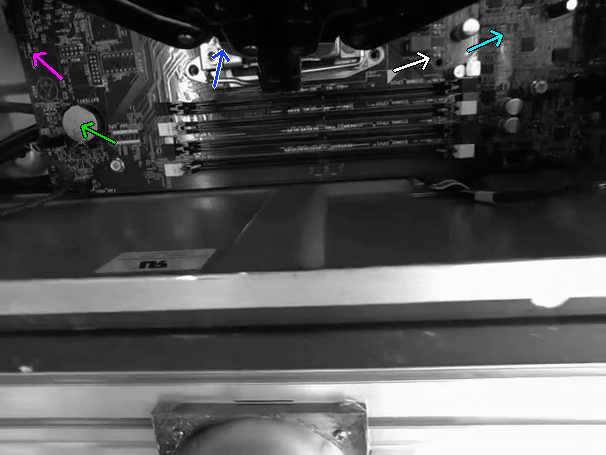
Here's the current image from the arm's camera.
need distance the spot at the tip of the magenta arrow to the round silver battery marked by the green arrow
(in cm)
Around 4.6 cm, point to point.
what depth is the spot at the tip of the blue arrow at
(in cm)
19.1 cm, roughly.
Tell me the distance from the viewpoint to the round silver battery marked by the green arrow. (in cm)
Depth: 20.6 cm.
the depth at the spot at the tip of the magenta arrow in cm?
It's about 20.3 cm away.
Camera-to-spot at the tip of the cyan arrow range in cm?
Depth: 18.5 cm.
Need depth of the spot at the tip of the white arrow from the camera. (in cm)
Its depth is about 18.9 cm.
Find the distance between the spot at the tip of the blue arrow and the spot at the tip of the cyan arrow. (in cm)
Around 14.0 cm, point to point.
